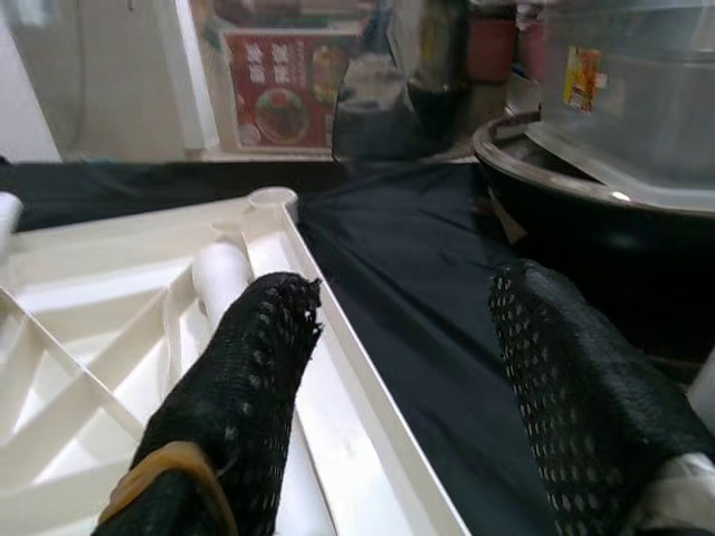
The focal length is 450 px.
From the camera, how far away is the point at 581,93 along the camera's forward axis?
35.1 cm

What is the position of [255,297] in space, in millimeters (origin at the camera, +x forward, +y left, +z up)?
(82, 19, -7)

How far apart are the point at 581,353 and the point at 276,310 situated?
50mm

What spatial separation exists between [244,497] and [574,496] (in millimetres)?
47

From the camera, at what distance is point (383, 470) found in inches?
6.99

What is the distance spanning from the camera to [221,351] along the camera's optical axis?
0.068 m

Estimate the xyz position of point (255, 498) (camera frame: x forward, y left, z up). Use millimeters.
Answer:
(61, 14, -33)

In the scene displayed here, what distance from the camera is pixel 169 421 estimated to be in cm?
5.8

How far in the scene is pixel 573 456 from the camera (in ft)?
0.211

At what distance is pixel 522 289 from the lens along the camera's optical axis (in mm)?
84

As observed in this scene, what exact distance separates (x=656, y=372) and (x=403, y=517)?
12.7 centimetres

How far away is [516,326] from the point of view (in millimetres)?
86

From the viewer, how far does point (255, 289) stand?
8.5 cm

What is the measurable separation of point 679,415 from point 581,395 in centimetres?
1.1
